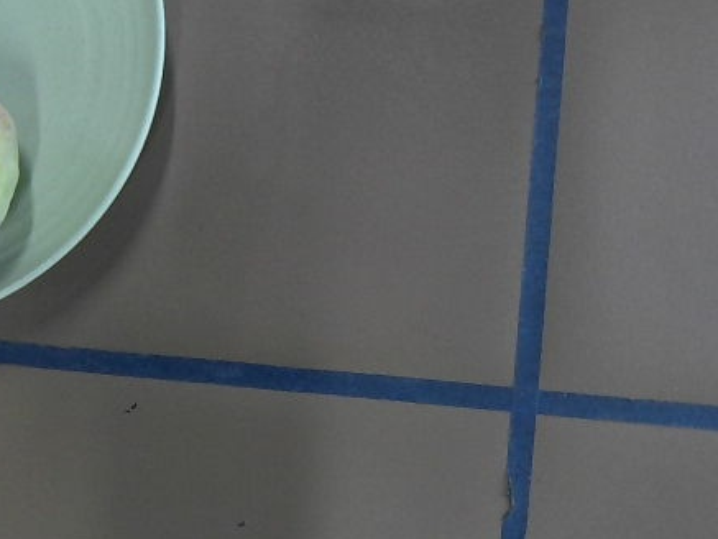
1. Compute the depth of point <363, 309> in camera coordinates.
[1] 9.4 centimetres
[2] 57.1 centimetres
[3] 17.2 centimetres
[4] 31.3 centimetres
4
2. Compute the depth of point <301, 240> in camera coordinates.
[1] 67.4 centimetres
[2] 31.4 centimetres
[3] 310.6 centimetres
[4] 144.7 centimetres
2
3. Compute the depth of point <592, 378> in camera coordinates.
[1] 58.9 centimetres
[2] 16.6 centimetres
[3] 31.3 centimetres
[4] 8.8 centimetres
3
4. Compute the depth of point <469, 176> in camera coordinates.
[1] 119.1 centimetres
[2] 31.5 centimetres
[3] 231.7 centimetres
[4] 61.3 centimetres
2
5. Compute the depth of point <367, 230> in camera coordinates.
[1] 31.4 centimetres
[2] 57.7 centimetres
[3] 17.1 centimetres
1
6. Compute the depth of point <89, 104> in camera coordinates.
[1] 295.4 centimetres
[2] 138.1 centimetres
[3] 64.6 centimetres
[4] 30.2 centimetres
4
